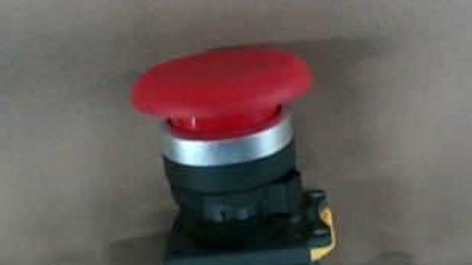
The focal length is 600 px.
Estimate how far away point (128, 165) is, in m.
0.155
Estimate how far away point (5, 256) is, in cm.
15.8
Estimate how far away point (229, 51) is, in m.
0.148
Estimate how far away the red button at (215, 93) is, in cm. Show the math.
Actual span ~ 3.8 cm
Edges: (131, 93), (303, 93)
Span in the image = 303 - 131 = 172 px
Distance from the camera = focal length * actual span / span in the image = 600 * 3.8 / 172 = 13.3 cm
